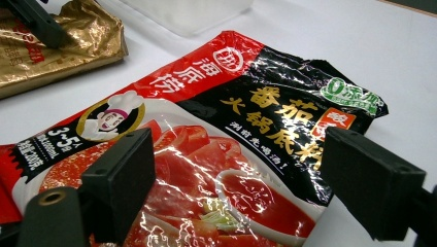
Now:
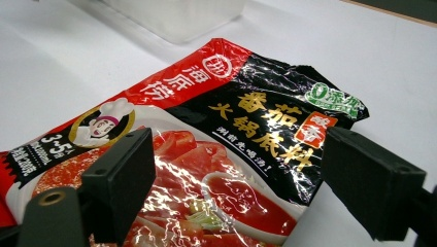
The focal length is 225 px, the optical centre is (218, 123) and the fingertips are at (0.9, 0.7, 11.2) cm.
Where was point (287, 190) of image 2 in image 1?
[304, 190]
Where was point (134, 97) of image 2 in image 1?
[143, 90]
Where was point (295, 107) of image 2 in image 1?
[310, 103]
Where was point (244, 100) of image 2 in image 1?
[257, 95]
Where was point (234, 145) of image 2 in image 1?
[248, 141]
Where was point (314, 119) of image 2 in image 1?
[331, 116]
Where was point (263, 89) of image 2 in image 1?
[276, 83]
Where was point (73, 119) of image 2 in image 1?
[81, 112]
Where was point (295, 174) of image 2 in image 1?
[312, 173]
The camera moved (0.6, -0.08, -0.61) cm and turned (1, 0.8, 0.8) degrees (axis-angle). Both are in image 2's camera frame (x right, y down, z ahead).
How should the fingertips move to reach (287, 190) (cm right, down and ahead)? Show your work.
In image 1: (304, 190)
Lens distortion: small
Corrected for the turn = (304, 190) rotated by (-1, -0.8, -0.8) degrees = (302, 193)
Shift in x = 302 − 287 = 15 px
Pixels from centre = 302 − 218 = 84 px
Depth = (focal length × move right − pixels from centre × move ahead) / shift = (225 × 0.6 − 84 × (-0.61)) / 15 = (135 − (-51.24)) / 15 = 186.24 / 15 = 12.4 cm
Right of the camera = (x − centre x) × depth / focal length = (287 − 218) × 12.4 / 225 = 3.8 cm
Down from the camera = (y − centre y) × depth / focal length = (190 − 123) × 12.4 / 225 = 3.7 cm
From the fingertips = (right, down, depth) − fingertips = (3.8, 3.7, 12.4) − (0.9, 0.7, 11.2) = (2.9, 3.0, 1.2) cm
Between the fingers? no
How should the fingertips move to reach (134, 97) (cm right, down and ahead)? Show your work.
In image 1: (143, 90)
Lens distortion: small
Corrected for the turn = (143, 90) rotated by (-1, -0.8, -0.8) degrees = (139, 95)
Shift in x = 139 − 134 = 5 px, too small to triangulate
Estimated depth ≈ 14.8 cm
Right of the camera = (x − centre x) × depth / focal length = (134 − 218) × 14.8 / 225 = -5.5 cm
Down from the camera = (y − centre y) × depth / focal length = (97 − 123) × 14.8 / 225 = -1.7 cm
From the fingertips = (right, down, depth) − fingertips = (-5.5, -1.7, 14.8) − (0.9, 0.7, 11.2) = (-6.4, -2.4, 3.6) cm
Between the fingers? no
